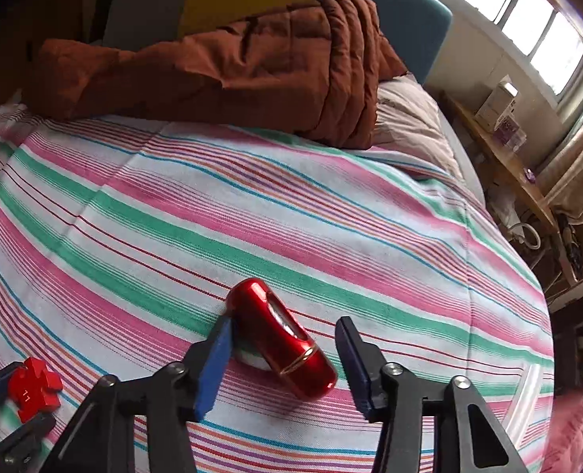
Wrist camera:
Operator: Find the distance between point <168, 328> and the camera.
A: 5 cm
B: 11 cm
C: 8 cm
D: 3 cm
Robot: B: 11 cm
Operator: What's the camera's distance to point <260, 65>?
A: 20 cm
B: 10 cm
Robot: A: 20 cm
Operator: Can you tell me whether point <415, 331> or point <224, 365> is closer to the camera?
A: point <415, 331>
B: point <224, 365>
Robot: B: point <224, 365>
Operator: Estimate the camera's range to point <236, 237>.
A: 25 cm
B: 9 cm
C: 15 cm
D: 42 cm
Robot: C: 15 cm
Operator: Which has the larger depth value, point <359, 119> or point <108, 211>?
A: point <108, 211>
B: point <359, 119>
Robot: B: point <359, 119>
